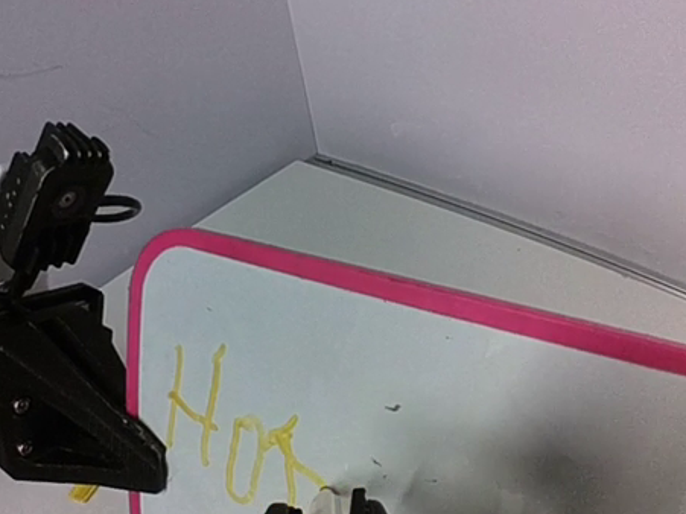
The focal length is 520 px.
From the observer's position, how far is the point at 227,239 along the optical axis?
0.468 ft

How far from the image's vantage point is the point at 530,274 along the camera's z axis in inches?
19.18

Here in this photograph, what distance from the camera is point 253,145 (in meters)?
0.704

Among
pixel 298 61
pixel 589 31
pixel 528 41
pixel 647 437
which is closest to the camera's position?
pixel 647 437

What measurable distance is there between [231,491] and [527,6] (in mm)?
474

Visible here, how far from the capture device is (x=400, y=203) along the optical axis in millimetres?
618

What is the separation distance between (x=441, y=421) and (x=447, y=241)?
444 mm

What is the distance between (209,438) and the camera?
152 millimetres

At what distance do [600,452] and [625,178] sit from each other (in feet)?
1.444

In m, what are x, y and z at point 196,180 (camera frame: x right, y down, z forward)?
(-0.188, -0.100, 0.656)

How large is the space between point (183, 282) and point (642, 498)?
13.5 centimetres

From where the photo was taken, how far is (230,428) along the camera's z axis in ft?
0.483

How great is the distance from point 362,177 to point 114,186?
0.317 meters

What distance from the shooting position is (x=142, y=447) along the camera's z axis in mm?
162

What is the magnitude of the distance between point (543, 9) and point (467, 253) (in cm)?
25.4

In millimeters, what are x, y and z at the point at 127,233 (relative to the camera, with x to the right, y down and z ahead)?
(-264, -29, 606)

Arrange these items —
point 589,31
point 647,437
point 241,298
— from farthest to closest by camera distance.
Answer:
point 589,31 > point 241,298 > point 647,437

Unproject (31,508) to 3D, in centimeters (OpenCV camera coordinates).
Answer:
(-25.6, 20.9, 34.6)

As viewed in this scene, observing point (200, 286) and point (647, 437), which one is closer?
point (647, 437)

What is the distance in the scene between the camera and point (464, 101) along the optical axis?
0.556 meters

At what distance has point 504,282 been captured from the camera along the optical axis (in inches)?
19.12

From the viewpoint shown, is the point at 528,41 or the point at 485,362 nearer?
the point at 485,362

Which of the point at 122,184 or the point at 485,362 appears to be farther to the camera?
the point at 122,184
